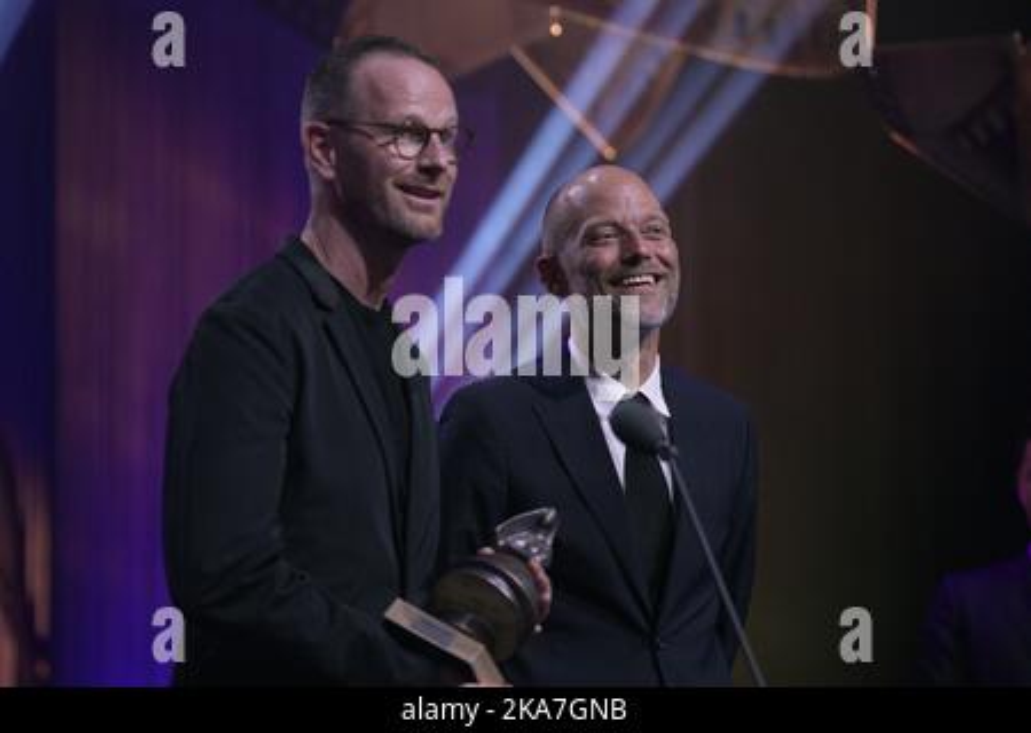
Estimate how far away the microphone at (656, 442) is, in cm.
502.0
